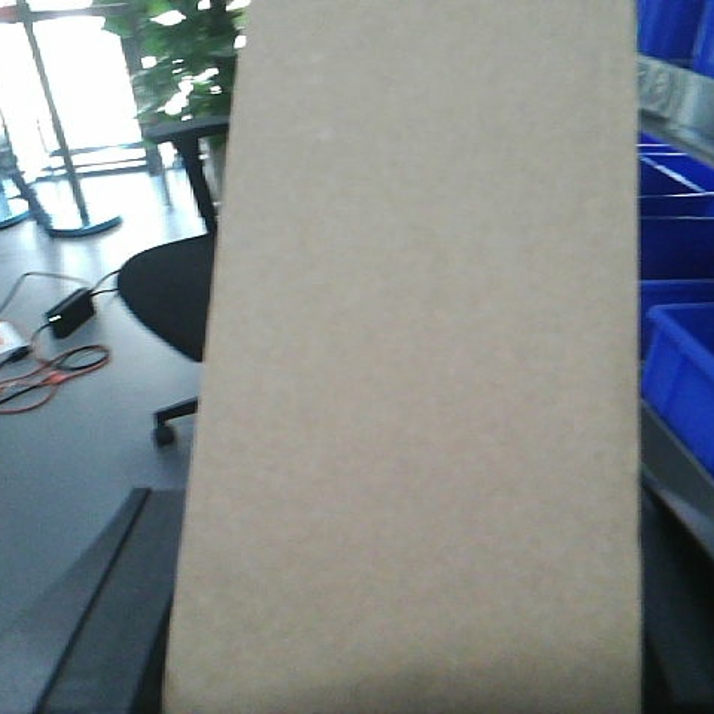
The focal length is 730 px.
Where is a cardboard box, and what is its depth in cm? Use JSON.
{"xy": [421, 298], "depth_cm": 7.9}
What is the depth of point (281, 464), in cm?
7.7
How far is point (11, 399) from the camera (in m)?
2.203
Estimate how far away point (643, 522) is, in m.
0.091
